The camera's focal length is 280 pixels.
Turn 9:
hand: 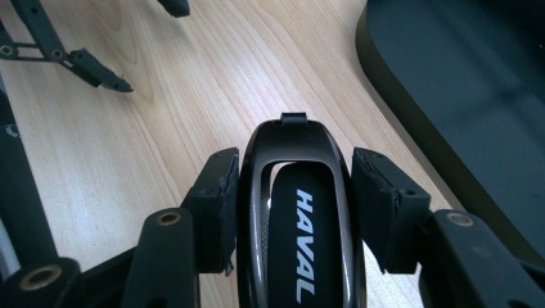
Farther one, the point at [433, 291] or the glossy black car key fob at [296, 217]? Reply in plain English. The more distant is the glossy black car key fob at [296, 217].
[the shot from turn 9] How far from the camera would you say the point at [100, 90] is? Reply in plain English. The point at [100, 90] sits about 0.226 metres away.
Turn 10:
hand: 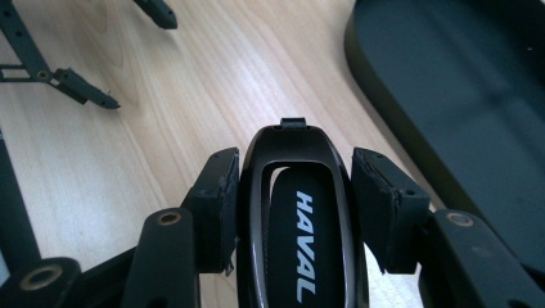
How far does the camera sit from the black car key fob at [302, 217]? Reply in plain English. Roughly 0.087 metres from the viewpoint.
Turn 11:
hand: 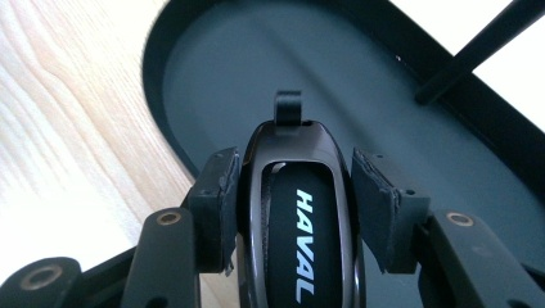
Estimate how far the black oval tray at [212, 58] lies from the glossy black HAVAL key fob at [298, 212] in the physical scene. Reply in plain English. Just about 0.145 metres.
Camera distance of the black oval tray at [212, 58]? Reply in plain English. It's about 0.194 metres away.
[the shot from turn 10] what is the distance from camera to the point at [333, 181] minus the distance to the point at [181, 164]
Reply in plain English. Depth difference is -0.120 metres.
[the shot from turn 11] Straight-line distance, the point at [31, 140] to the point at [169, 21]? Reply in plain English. Around 0.119 metres.
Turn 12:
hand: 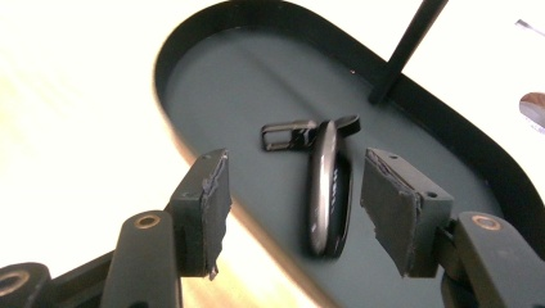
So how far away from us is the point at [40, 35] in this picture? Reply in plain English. I'd say 0.248 metres.
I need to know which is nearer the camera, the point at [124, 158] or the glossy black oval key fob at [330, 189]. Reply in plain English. The glossy black oval key fob at [330, 189] is closest.
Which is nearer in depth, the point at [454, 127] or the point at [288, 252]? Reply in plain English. The closer one is the point at [288, 252].
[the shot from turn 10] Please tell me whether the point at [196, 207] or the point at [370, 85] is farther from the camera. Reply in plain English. The point at [370, 85].
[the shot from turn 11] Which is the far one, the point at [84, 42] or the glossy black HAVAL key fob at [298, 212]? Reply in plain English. Farther: the point at [84, 42]
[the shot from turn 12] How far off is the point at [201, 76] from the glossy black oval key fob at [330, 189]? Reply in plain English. Best guess: 0.146 metres.
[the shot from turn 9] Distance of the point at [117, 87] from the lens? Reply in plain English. The point at [117, 87] sits about 0.192 metres away.
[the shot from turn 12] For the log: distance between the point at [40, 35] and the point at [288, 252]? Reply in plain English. Roughly 0.284 metres.
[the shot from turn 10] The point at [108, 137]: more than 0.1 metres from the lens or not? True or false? True
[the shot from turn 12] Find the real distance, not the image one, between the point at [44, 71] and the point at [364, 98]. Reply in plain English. My estimate is 0.268 metres.
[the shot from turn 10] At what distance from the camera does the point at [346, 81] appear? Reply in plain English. About 0.233 metres.
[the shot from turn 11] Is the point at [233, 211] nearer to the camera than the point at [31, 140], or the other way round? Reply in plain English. That would be the point at [233, 211].
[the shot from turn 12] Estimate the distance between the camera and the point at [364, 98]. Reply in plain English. Roughly 0.232 metres from the viewpoint.
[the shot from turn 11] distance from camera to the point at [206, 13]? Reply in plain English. Roughly 0.203 metres.
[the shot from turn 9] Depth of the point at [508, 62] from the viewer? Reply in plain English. 0.240 metres or so.
